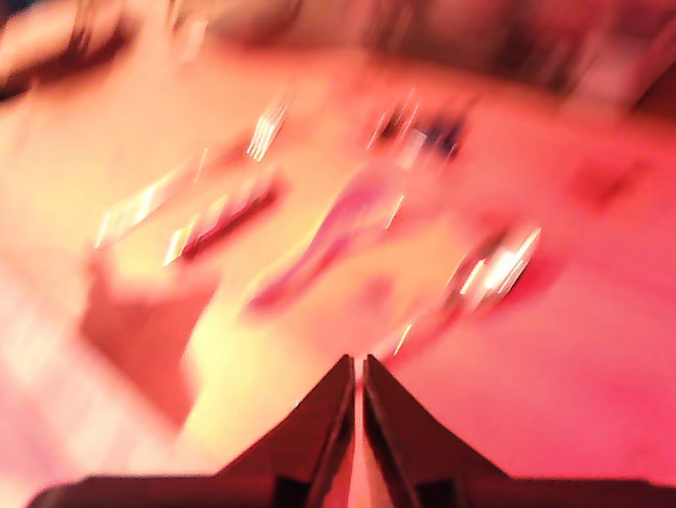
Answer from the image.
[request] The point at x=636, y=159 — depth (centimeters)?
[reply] Somewhere near 40.3 cm.
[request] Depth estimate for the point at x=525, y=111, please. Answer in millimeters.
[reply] The camera is 471 mm from the point at x=525, y=111.
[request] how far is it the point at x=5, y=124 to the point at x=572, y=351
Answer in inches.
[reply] The distance is about 27.5 in.
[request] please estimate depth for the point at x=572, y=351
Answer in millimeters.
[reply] Maybe 310 mm.
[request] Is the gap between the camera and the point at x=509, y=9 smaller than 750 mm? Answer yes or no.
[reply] Yes.
